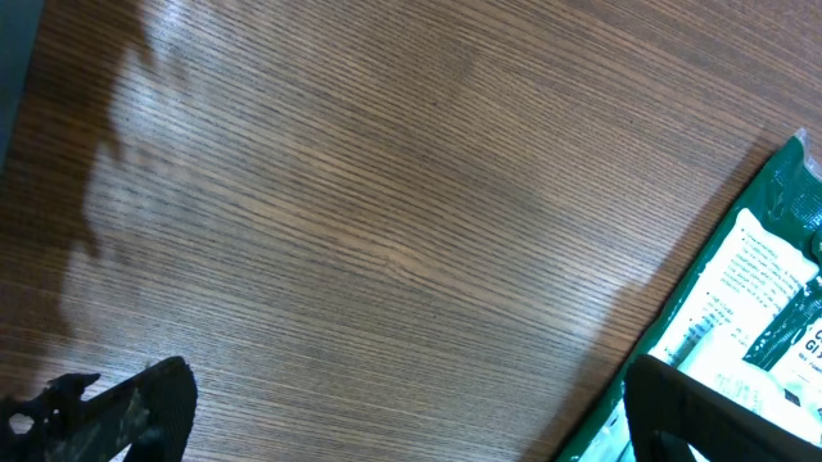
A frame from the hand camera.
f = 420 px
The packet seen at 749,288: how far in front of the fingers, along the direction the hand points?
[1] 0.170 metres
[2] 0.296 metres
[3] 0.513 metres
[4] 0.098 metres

[4]

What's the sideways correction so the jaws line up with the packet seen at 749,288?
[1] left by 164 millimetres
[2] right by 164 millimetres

[2]

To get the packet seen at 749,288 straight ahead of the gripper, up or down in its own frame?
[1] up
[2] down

[2]

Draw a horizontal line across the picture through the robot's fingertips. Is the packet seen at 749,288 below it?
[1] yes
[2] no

[2]

